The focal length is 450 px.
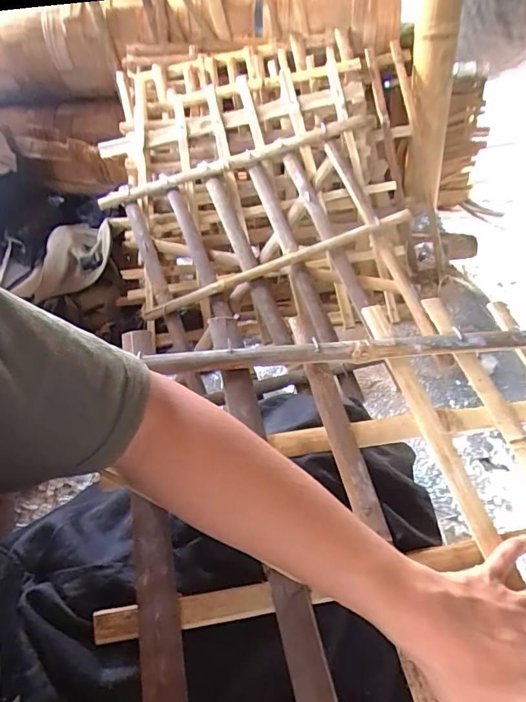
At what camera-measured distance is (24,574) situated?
37.9 centimetres

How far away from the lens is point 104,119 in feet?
3.752

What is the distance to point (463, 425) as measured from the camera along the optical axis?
459 mm

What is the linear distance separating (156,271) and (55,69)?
0.650 meters

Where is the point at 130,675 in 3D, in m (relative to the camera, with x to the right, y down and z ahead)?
(-0.095, 0.233, 0.327)

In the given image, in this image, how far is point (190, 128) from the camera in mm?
913

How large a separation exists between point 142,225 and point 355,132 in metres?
0.448

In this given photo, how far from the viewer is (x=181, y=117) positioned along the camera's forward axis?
894 millimetres

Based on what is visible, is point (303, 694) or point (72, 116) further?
point (72, 116)

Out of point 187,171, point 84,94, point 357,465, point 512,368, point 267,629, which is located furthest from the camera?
point 84,94

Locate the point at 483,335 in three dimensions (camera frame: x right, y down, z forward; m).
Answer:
(0.252, -0.018, 0.519)

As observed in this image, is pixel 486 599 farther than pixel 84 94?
No

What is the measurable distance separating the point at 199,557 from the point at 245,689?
3.72 inches

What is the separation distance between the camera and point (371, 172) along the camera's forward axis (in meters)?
0.914

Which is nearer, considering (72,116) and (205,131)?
(205,131)

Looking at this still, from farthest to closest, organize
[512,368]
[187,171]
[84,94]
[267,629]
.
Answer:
1. [84,94]
2. [187,171]
3. [512,368]
4. [267,629]

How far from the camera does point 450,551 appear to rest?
0.384 meters

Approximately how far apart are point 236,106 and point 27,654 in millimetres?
923

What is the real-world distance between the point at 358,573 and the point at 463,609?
7.6cm

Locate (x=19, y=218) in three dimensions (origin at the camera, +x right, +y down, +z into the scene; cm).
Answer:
(-54.1, -29.4, 101.1)

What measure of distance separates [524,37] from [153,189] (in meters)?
1.489

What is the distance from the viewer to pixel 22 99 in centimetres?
112.1

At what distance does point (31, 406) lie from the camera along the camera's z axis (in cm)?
26.1
